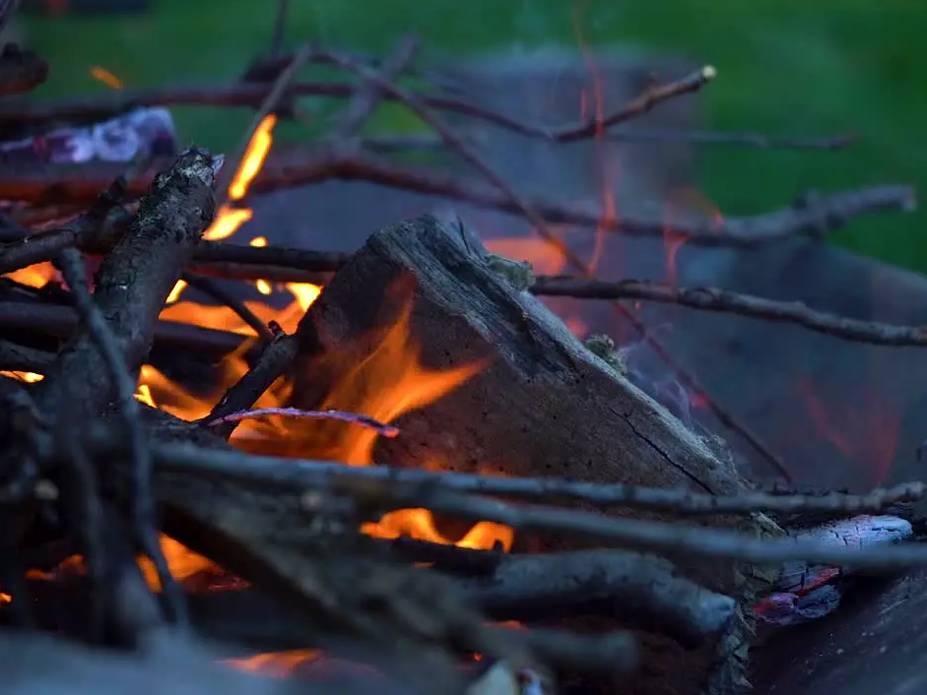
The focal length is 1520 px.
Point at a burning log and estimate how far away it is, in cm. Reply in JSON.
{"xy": [497, 371], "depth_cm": 88.0}
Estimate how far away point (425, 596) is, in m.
0.65
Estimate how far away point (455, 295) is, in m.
0.89
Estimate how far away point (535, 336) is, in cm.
88.5
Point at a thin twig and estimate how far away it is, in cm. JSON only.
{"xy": [519, 488], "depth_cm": 71.6}
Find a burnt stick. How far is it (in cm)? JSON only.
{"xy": [131, 331], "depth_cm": 80.3}
